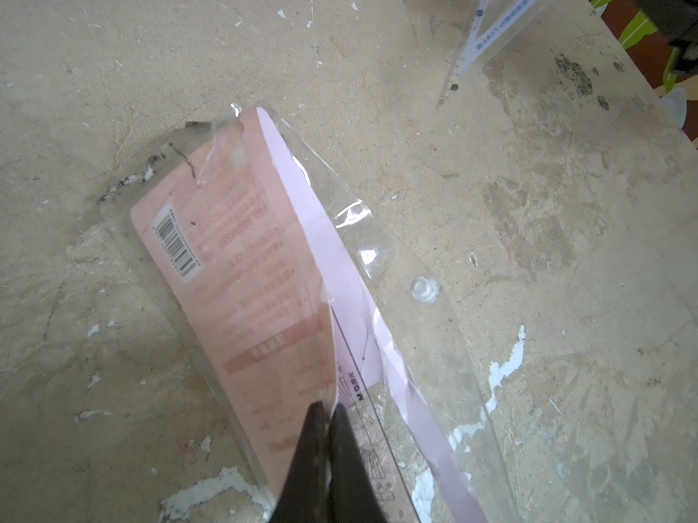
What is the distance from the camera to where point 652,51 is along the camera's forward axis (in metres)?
0.457

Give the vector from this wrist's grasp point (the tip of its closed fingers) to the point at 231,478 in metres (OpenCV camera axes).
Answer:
(-0.045, 0.041, 0.032)

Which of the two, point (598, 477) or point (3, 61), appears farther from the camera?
point (598, 477)

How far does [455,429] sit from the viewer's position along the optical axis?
173 mm

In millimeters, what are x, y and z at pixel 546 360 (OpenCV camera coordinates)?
(135, 64, 213)

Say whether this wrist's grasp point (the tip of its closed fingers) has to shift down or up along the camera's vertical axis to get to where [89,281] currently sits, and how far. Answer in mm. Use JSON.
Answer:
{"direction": "up", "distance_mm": 40}

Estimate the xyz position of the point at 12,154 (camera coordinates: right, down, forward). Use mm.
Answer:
(-163, -49, 130)

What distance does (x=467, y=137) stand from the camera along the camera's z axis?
25.3 cm

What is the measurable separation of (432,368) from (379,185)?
0.115 m

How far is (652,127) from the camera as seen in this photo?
382mm

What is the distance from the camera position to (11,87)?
0.137 metres

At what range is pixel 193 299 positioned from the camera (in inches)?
4.86

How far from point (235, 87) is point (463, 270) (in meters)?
0.191

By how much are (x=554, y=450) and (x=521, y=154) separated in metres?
0.217

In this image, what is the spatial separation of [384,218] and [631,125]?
0.372 meters

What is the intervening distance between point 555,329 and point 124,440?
0.873 feet

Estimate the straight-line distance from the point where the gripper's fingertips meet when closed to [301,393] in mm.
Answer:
14

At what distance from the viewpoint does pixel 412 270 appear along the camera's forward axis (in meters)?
0.194

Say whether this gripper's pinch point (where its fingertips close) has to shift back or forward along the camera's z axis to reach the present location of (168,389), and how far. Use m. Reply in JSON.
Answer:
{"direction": "forward", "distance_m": 0.032}

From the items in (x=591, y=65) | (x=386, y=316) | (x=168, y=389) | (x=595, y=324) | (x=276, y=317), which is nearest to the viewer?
(x=276, y=317)

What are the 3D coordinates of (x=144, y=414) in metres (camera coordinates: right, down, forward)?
(-0.089, 0.062, 0.122)

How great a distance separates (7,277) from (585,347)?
345 mm

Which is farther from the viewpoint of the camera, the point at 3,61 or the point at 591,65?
the point at 591,65

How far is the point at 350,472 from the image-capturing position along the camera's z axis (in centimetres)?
6.8

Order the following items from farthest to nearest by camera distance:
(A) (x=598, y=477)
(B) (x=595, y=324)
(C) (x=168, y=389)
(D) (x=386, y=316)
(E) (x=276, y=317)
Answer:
(B) (x=595, y=324) → (A) (x=598, y=477) → (D) (x=386, y=316) → (C) (x=168, y=389) → (E) (x=276, y=317)

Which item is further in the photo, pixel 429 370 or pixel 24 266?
pixel 429 370

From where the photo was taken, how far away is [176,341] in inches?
5.27
